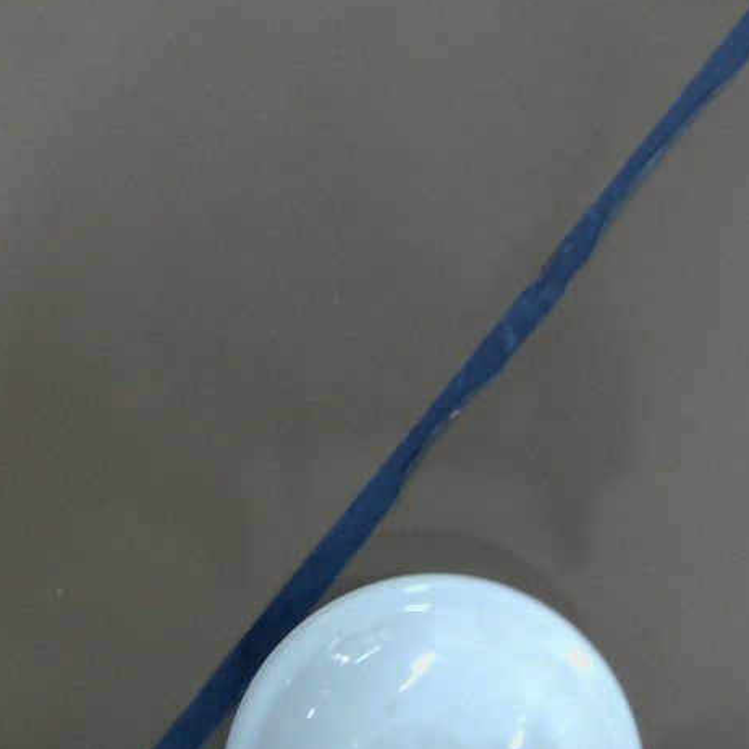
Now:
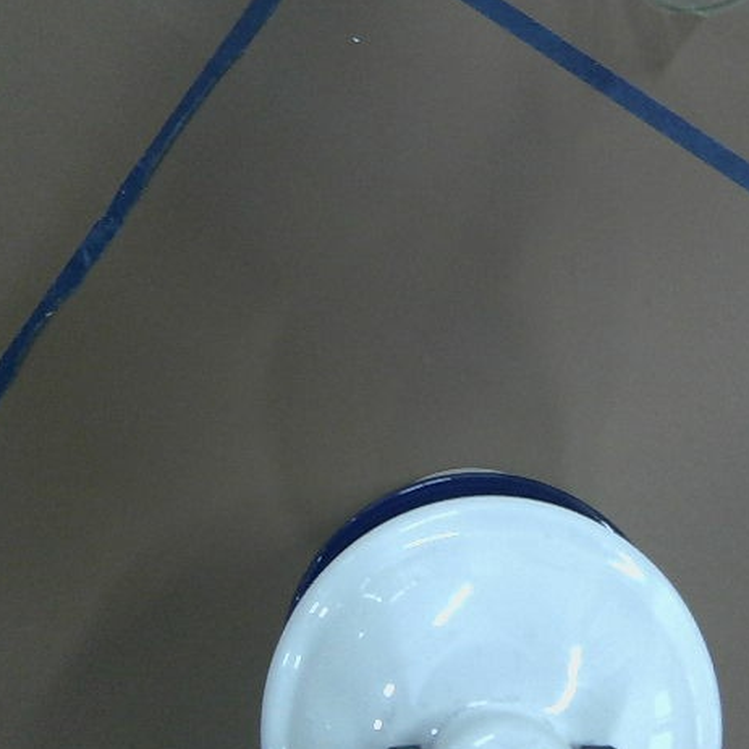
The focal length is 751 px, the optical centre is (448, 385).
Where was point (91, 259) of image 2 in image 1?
[516, 339]
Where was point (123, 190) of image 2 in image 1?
[567, 245]
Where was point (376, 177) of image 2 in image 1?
out of view
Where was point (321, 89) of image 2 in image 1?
out of view
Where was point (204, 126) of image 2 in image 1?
[683, 168]
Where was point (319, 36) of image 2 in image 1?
out of view
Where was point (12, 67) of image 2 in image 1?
[415, 60]
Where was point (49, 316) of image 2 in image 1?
[453, 416]
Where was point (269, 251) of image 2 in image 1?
out of view
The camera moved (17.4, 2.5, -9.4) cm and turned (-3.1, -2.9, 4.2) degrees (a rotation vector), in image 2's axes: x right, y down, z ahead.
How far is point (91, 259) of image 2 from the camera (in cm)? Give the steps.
In image 1: (516, 339)
Lens distortion: small
Without the rotation = (516, 339) rotated by (3.1, 2.9, -4.2) degrees = (550, 291)
Disparity in x = 550 - 91 = 459 px
Pixels from centre = 550 - 448 = 102 px
Depth = (focal length * move right - pixels from centre * move ahead) / disparity = (751 * 17.4 - 102 * (-9.4)) / 459 = (13067.4 - (-958.8)) / 459 = 14026.2 / 459 = 30.6 cm
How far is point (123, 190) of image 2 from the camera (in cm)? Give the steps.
In image 1: (567, 245)
Lens distortion: small
Without the rotation = (567, 245) rotated by (3.1, 2.9, -4.2) degrees = (596, 191)
Disparity in x = 596 - 123 = 473 px
Pixels from centre = 596 - 448 = 148 px
Depth = (focal length * move right - pixels from centre * move ahead) / disparity = (751 * 17.4 - 148 * (-9.4)) / 473 = (13067.4 - (-1391.2)) / 473 = 14458.6 / 473 = 30.6 cm
